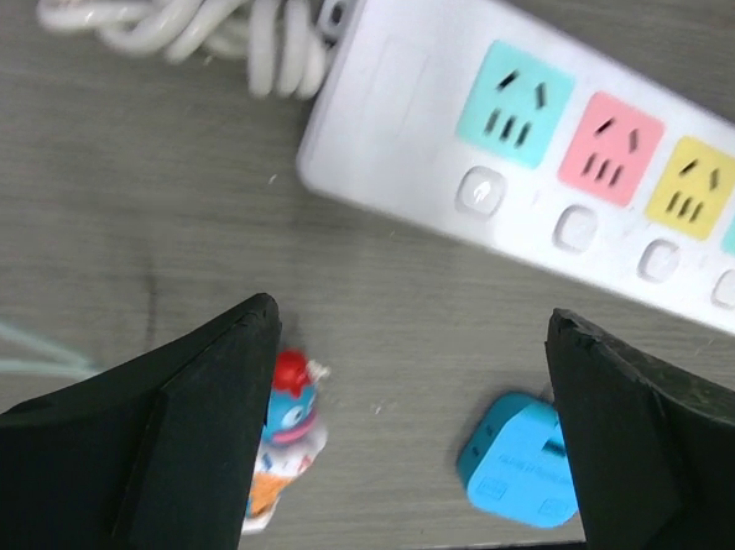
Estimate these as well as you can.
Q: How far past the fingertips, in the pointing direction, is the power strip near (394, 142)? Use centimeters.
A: 5.9cm
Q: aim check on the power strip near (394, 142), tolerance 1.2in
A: yes
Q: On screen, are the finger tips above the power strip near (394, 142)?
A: no
